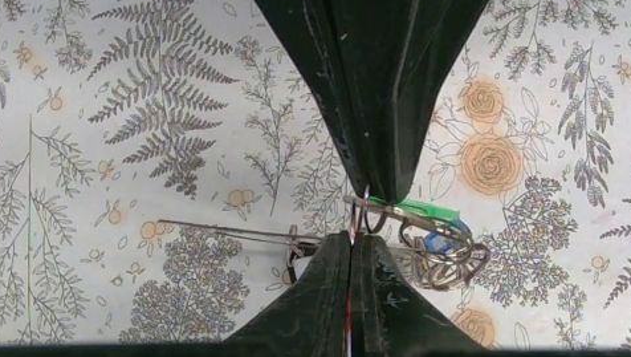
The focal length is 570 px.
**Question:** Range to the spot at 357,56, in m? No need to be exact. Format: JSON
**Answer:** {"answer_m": 0.11}

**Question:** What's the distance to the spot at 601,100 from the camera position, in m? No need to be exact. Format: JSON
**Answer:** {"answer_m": 0.36}

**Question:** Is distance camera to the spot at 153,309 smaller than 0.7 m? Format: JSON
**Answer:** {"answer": true}

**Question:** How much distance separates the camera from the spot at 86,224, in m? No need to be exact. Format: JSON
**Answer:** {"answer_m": 0.38}

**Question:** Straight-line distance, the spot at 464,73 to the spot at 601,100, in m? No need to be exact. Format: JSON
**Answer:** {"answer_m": 0.09}

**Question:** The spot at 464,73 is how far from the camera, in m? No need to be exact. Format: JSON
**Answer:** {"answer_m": 0.37}

